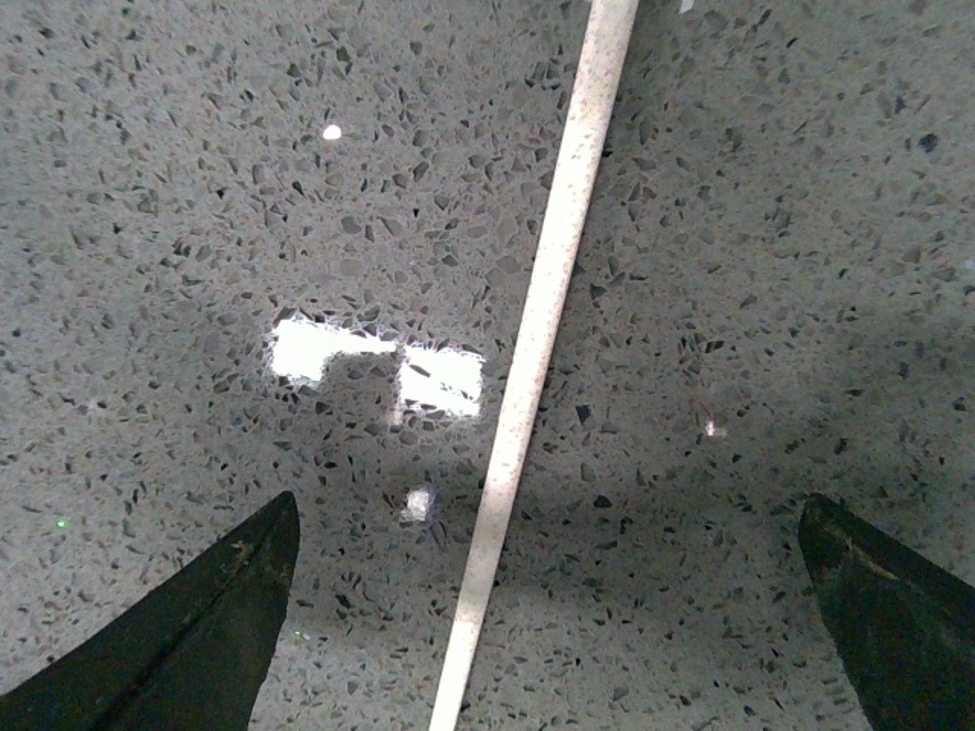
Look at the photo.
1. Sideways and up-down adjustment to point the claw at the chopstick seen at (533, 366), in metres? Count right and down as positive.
0.000, -0.019
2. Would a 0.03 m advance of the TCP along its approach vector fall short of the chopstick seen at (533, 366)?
no
